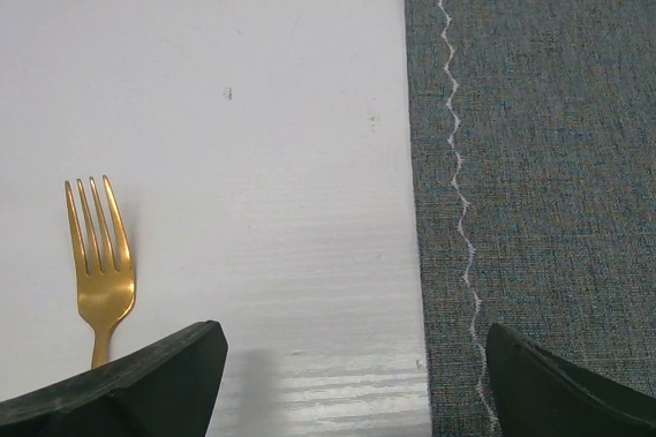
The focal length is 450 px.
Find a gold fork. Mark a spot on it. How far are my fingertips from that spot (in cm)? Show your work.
Where the fingertips would meet: at (353, 330), depth ≈ 15.0 cm
Gold fork: at (106, 283), depth ≈ 18.8 cm
Forward = object depth − fingertip depth = 18.8 − 15.0 = 3.8 cm
Right of the fingertips ≈ -10.5 cm
Down from the fingertips ≈ -1.5 cm
Straight-line distance = √(forward² + right² + down²) = √(3.8² + (-10.5)² + (-1.5)²) = 11.3 cm
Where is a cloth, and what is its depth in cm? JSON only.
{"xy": [571, 120], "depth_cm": 21.2}
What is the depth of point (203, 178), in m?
0.21
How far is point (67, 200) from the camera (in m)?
0.19
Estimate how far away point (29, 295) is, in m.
0.19
